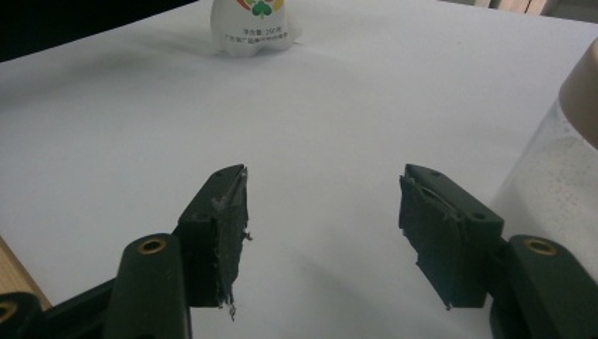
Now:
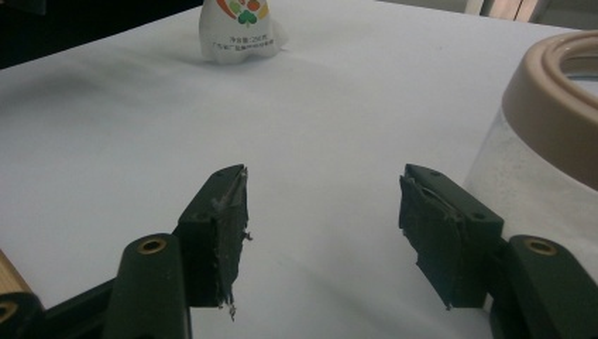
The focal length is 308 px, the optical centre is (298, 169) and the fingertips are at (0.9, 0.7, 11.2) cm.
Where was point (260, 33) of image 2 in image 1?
[274, 25]
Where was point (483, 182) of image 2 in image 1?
[531, 188]
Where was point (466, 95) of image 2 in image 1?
[489, 92]
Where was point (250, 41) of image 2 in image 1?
[263, 34]
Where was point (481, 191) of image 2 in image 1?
[529, 197]
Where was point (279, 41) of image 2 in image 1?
[293, 34]
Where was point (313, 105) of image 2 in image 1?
[329, 101]
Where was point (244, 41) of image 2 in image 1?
[258, 34]
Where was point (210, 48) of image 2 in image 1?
[222, 41]
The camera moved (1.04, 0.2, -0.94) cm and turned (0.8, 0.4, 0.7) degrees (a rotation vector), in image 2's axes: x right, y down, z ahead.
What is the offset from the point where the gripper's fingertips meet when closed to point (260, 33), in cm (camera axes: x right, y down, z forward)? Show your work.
Same point in image 1: (274, 25)
Lens distortion: small
With the camera's turn undone = (274, 25) rotated by (-0.8, -0.4, -0.7) degrees = (270, 30)
Parallax in x = 270 - 260 = 10 px
Pixels from centre = 270 - 298 = -28 px
Depth = (focal length * move right - pixels from centre * move ahead) / parallax = (308 * 1.04 - (-28) * (-0.94)) / 10 = (320.32 - 26.32) / 10 = 294 / 10 = 29.4 cm
Right of the camera = (x - centre x) * depth / focal length = (260 - 298) * 29.4 / 308 = -3.6 cm
Down from the camera = (y - centre y) * depth / focal length = (33 - 169) * 29.4 / 308 = -13.0 cm
From the fingertips = (right, down, depth) - fingertips = (-3.6, -13.0, 29.4) - (0.9, 0.7, 11.2) = (-4.5, -13.7, 18.2) cm
Between the fingers? no
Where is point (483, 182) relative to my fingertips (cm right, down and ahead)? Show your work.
Same point in image 1: (531, 188)
Lens distortion: small
With the camera's turn undone = (531, 188) rotated by (-0.8, -0.4, -0.7) degrees = (528, 189)
Parallax in x = 528 - 483 = 45 px
Pixels from centre = 528 - 298 = 230 px
Depth = (focal length * move right - pixels from centre * move ahead) / parallax = (308 * 1.04 - 230 * (-0.94)) / 45 = (320.32 - (-216.2)) / 45 = 536.52 / 45 = 11.9 cm
Right of the camera = (x - centre x) * depth / focal length = (483 - 298) * 11.9 / 308 = 7.1 cm
Down from the camera = (y - centre y) * depth / focal length = (182 - 169) * 11.9 / 308 = 0.5 cm
From the fingertips = (right, down, depth) - fingertips = (7.1, 0.5, 11.9) - (0.9, 0.7, 11.2) = (6.2, -0.2, 0.7) cm
Between the fingers? no
